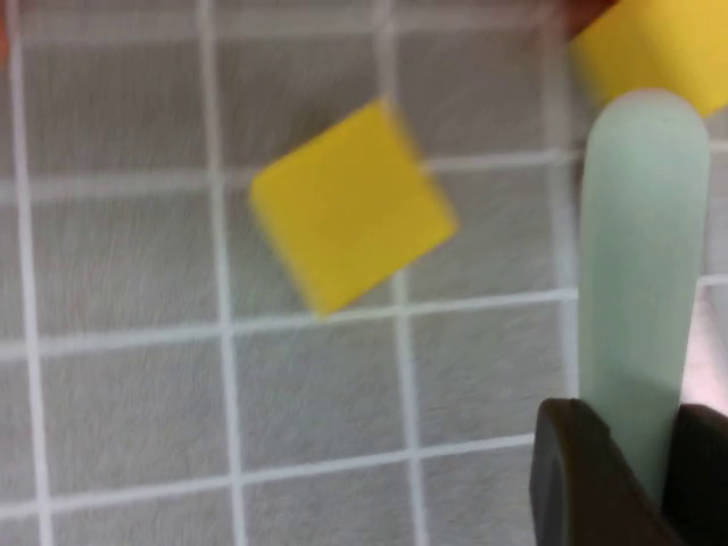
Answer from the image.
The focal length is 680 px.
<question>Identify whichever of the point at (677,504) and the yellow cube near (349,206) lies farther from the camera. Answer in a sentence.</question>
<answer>Comparing the yellow cube near (349,206) and the point at (677,504), the more distant object is the yellow cube near (349,206).</answer>
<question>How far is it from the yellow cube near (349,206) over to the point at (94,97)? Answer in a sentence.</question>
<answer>Taking depth into account, the yellow cube near (349,206) and the point at (94,97) are 8.2 centimetres apart.</answer>
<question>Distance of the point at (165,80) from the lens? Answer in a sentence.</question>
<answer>The camera sees the point at (165,80) at a depth of 19.8 centimetres.</answer>
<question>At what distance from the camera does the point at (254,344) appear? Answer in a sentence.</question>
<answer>The point at (254,344) is at a depth of 19.6 centimetres.</answer>
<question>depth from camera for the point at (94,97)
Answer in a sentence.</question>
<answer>The distance between the lens and the point at (94,97) is 19.5 centimetres.</answer>
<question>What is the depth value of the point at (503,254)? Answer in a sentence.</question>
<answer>In camera coordinates, the point at (503,254) has a depth of 21.3 centimetres.</answer>
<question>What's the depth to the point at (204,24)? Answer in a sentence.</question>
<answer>The range from the camera to the point at (204,24) is 20.1 centimetres.</answer>
